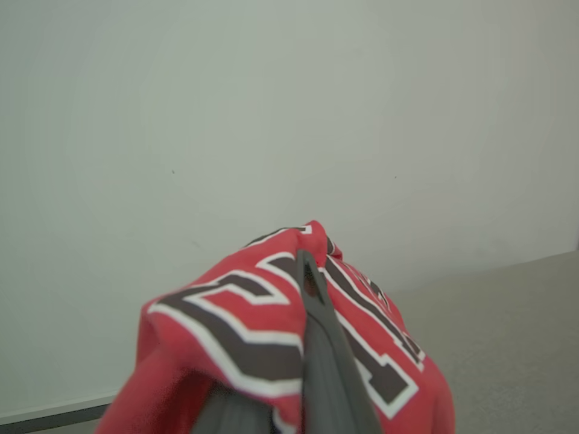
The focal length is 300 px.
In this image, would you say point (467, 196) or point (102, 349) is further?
point (467, 196)

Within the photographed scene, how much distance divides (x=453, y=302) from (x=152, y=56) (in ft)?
2.36

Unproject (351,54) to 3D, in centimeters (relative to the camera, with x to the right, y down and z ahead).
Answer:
(13.6, -36.0, 67.5)

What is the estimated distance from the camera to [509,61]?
2.500 feet

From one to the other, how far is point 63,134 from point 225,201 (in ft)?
1.09

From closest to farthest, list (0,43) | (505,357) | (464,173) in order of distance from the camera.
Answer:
(505,357) < (0,43) < (464,173)

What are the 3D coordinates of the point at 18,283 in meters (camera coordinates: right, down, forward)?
(-0.570, 0.139, 0.595)

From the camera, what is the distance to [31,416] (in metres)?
0.64

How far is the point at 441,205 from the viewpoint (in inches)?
31.64

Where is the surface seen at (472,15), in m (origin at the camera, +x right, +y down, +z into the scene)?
(0.441, -0.486, 0.716)

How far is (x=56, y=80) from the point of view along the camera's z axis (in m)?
0.56

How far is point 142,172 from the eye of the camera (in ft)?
2.04

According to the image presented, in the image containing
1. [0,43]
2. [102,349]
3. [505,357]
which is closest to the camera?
[505,357]

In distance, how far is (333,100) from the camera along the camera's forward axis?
68.7cm

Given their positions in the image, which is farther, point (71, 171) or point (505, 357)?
point (71, 171)

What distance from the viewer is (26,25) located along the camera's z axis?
1.748ft

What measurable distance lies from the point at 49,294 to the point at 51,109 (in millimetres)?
380

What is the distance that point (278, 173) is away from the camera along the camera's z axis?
690mm

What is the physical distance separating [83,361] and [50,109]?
21.68 inches

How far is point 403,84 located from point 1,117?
32.87 inches

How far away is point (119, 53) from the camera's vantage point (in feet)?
1.89

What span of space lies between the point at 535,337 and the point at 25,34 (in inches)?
37.68

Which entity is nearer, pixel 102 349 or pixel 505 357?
pixel 505 357
